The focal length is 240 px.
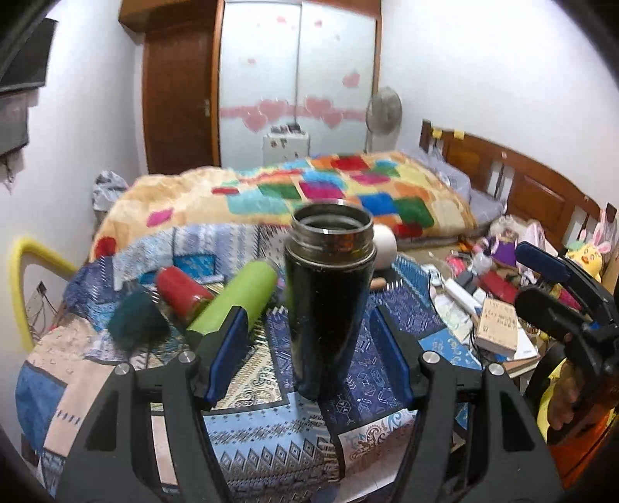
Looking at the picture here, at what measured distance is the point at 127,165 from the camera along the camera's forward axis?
1.78 meters

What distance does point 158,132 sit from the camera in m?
2.02

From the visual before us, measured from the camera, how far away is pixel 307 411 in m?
0.21

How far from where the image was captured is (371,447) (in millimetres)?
183

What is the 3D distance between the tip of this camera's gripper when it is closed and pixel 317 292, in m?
0.02

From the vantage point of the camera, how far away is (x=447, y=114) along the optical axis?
125.3 centimetres

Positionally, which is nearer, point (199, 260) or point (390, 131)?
point (199, 260)

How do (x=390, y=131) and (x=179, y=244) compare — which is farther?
(x=390, y=131)

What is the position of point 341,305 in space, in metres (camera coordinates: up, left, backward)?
(-0.036, -0.020, -0.149)

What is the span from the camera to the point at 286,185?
0.83 m

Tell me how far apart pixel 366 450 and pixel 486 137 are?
61.29 inches

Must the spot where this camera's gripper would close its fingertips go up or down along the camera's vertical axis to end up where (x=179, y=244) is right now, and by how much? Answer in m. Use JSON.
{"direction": "up", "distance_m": 0.047}

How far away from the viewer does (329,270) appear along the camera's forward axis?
13.5 centimetres

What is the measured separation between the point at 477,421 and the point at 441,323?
32.6 cm

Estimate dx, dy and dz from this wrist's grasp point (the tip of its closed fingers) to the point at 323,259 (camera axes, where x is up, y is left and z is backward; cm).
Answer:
(2.9, -0.8, -0.4)

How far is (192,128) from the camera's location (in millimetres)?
2125

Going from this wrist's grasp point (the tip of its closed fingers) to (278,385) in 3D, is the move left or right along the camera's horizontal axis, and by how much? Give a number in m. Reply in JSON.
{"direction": "left", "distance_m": 0.036}

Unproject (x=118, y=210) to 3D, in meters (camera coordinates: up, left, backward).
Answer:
(0.130, 0.636, -0.593)

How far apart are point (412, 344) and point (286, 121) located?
2.19 m

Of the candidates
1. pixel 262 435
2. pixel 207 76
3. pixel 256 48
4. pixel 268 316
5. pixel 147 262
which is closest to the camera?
pixel 262 435

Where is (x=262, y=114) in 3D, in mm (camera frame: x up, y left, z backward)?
(1185, 421, -1820)

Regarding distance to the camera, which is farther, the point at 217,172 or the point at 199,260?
the point at 217,172

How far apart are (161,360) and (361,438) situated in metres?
0.26

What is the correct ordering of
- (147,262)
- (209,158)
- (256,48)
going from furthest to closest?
(209,158) → (256,48) → (147,262)

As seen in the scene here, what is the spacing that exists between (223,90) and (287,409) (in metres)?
2.18

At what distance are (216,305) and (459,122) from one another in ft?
5.52

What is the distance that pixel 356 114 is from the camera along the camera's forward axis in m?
2.02
